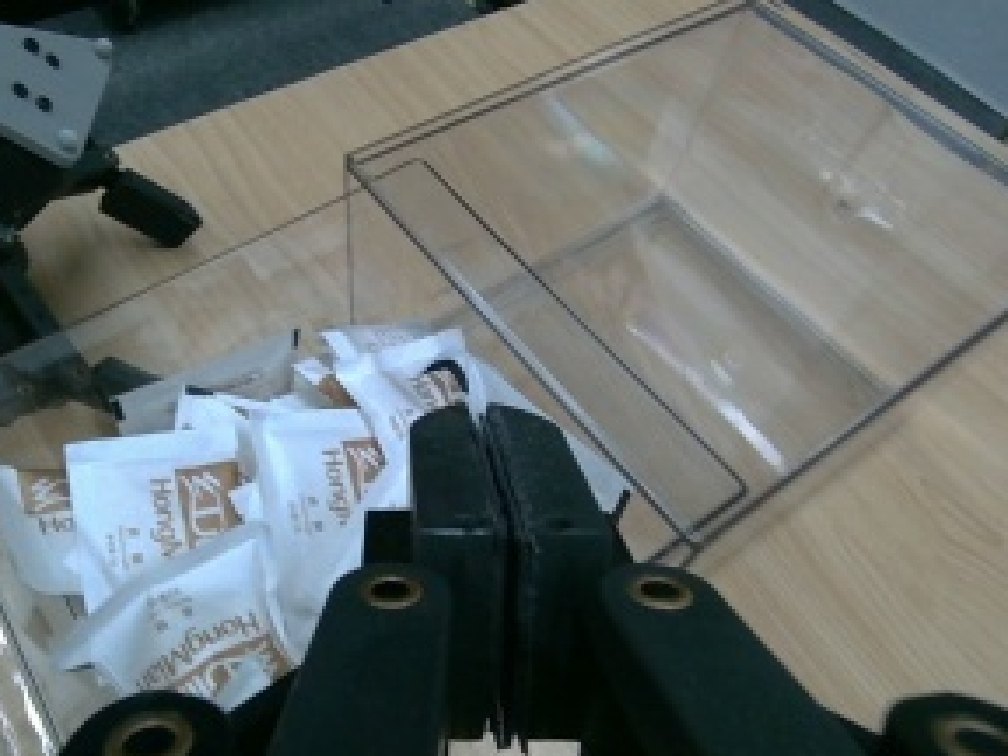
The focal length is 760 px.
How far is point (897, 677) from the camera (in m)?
0.269
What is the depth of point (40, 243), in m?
0.359
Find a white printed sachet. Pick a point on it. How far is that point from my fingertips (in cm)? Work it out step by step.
Where the fingertips would meet: pixel (471, 463), depth ≈ 11.2 cm
White printed sachet: pixel (152, 481), depth ≈ 22.5 cm
Forward = object depth − fingertip depth = 22.5 − 11.2 = 11.3 cm
Right of the fingertips ≈ -8.6 cm
Down from the fingertips ≈ 1.2 cm
Total distance = √(forward² + right² + down²) = √(11.3² + (-8.6)² + 1.2²) = 14.3 cm
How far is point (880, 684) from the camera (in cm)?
26.8
